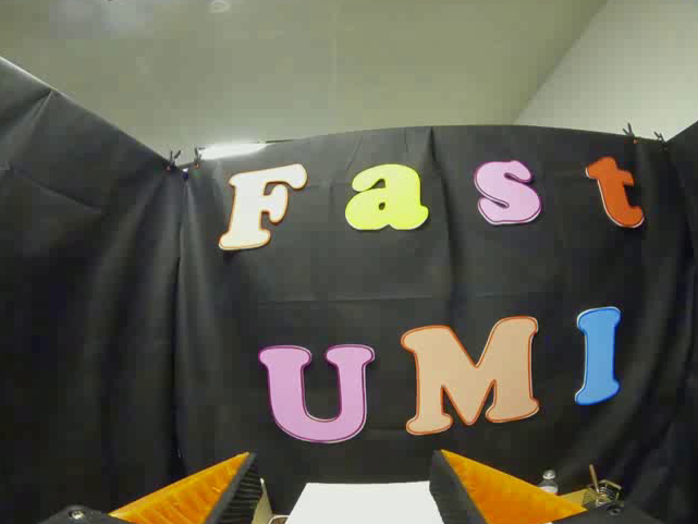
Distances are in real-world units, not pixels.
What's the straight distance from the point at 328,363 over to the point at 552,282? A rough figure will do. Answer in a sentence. The distance is about 61cm.
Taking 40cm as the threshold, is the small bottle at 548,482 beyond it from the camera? yes
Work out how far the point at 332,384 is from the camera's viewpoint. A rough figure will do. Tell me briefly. Close to 80cm.
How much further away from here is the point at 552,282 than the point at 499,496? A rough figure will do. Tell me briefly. Just about 68cm.
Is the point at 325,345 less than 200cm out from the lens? yes
